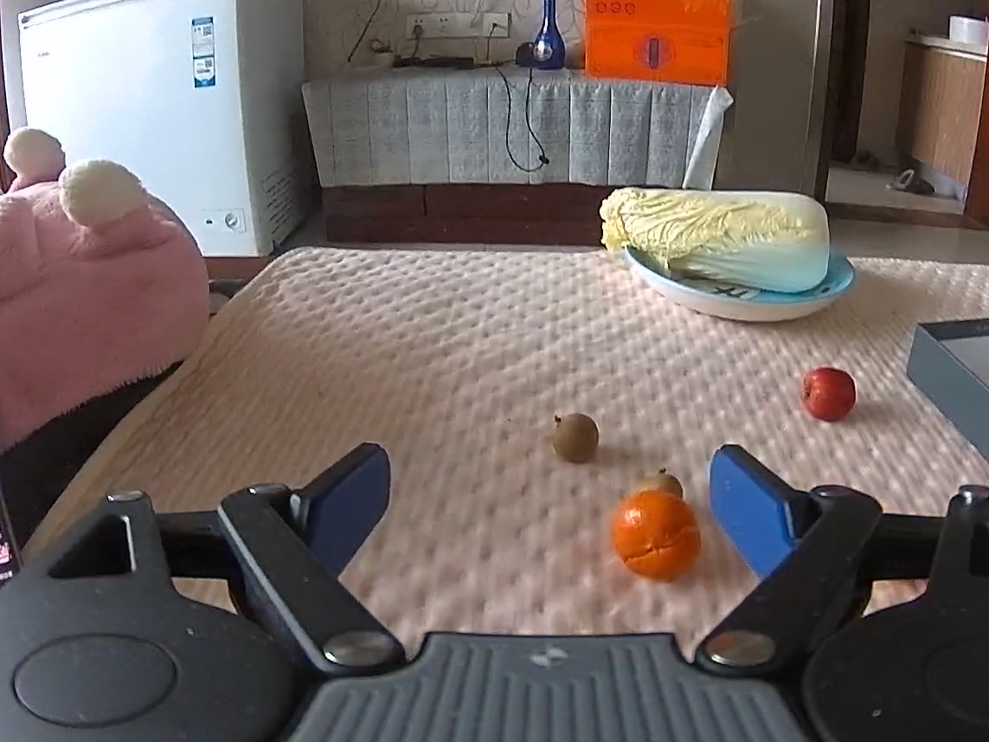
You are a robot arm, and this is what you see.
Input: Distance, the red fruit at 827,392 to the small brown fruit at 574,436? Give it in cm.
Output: approx 16.0 centimeters
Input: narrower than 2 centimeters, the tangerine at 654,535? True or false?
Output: False.
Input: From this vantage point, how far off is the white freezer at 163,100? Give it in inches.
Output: 58.7 inches, roughly.
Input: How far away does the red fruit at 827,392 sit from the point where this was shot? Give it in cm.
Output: Its depth is about 36.8 centimeters.
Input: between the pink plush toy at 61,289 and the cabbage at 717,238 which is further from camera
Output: Probably the cabbage.
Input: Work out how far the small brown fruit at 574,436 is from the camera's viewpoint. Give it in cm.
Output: Approximately 33.9 centimeters.
